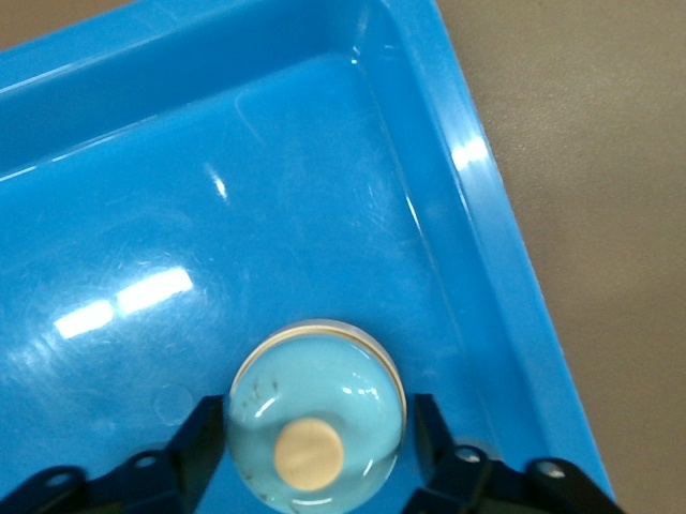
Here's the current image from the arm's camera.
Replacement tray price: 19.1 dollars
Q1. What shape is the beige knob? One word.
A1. Round

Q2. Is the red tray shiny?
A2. The tray is shiny, but it is blue, not red.

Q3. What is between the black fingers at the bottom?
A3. It is a shiny, light-blue rounded object with a beige knob in the middle.

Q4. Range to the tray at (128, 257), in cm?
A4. around 16.2 centimeters

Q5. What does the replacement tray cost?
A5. 19.1 dollars

